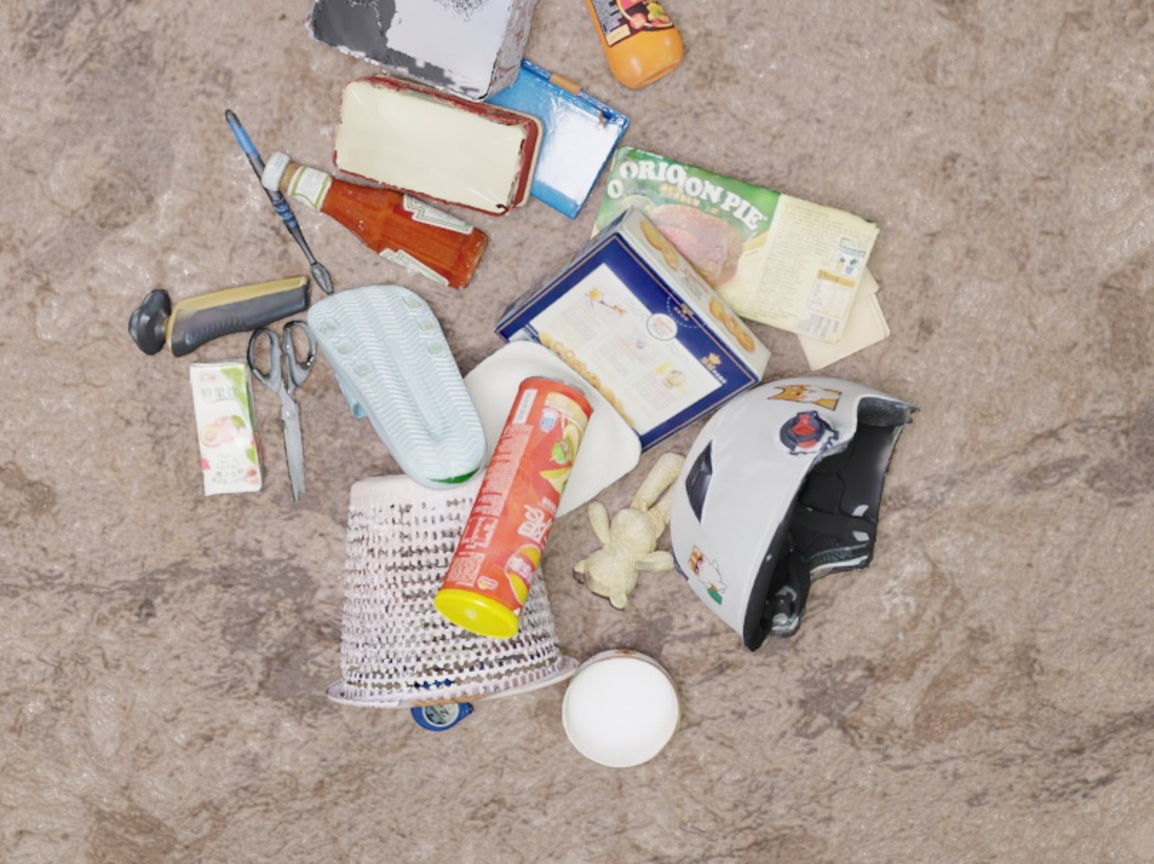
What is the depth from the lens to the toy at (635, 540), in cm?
123.8
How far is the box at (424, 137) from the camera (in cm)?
113.1
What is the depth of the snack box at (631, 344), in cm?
115.6
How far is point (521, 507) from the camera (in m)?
1.048
